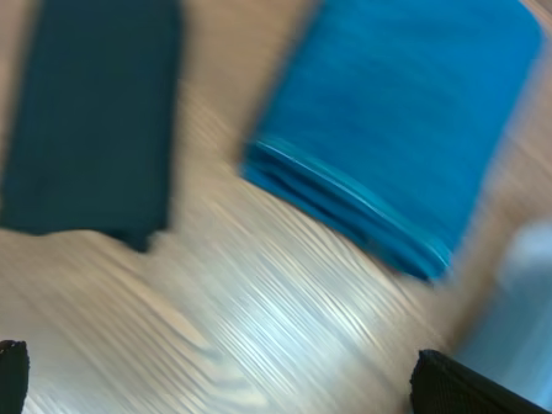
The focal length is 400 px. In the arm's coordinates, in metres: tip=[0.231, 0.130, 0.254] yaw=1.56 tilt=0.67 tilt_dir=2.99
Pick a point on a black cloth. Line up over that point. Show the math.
Black cloth: at (84, 180)
Spot straight below the gripper: (182, 323)
Error right in the image ≈ -0.084 m
Error up in the image ≈ 0.114 m
Image right, in the arm's axes = (cos(yaw), sin(yaw)) = (cos(1.56), sin(1.56)) = (0.011, 1.000)
Image up, in the arm's axes = (-sin(yaw), cos(yaw)) = (-1.000, 0.011)
Move = error right * image right + error up * image up = -0.084 * (0.011, 1.000) + 0.114 * (-1.000, 0.011) = (-0.115, -0.083) m
Target = tip + move = (0.231, 0.130) + (-0.115, -0.083) = (0.116, 0.047) m
Distance to move = sqrt((-0.115)^2 + (-0.083)^2) = 0.142 m
Lined up before the move (within 0.02 m)? 0.142 >= 0.02, so no
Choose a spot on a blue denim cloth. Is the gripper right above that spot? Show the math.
Blue denim cloth: at (377, 137)
Spot straight below the gripper: (182, 323)
Error right in the image ≈ 0.161 m
Error up in the image ≈ 0.159 m
Image right, in the arm's axes = (cos(yaw), sin(yaw)) = (cos(1.56), sin(1.56)) = (0.011, 1.000)
Image up, in the arm's axes = (-sin(yaw), cos(yaw)) = (-1.000, 0.011)
Move = error right * image right + error up * image up = 0.161 * (0.011, 1.000) + 0.159 * (-1.000, 0.011) = (-0.157, 0.163) m
Target = tip + move = (0.231, 0.130) + (-0.157, 0.163) = (0.074, 0.293) m
Distance to move = sqrt((-0.157)^2 + 0.163^2) = 0.226 m
Lined up (within 0.02 m)? 0.226 >= 0.02, so no
